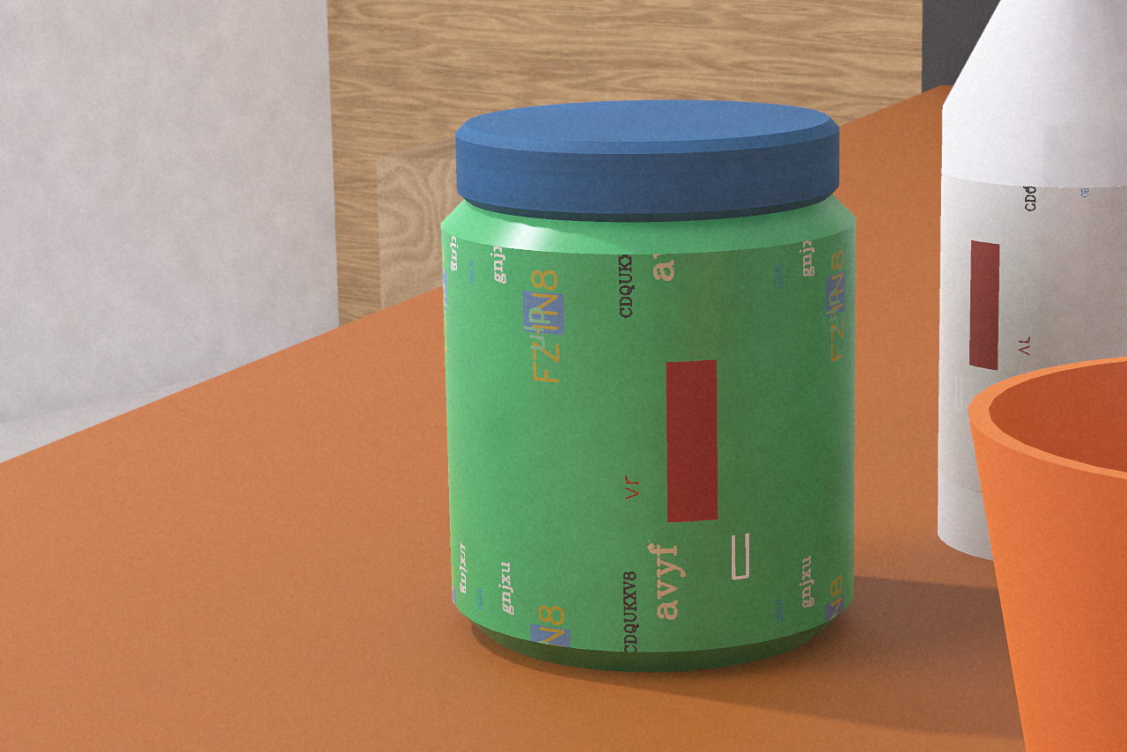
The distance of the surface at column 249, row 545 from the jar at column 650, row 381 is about 0.146 m.
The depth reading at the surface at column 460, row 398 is 0.501 m.
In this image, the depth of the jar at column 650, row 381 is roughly 0.475 m.
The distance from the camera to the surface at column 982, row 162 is 0.547 m.
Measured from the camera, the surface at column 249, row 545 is 0.586 m away.
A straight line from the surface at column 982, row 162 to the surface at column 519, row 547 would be 0.137 m long.
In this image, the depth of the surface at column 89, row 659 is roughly 0.507 m.
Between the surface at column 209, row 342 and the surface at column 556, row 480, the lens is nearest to the surface at column 556, row 480.
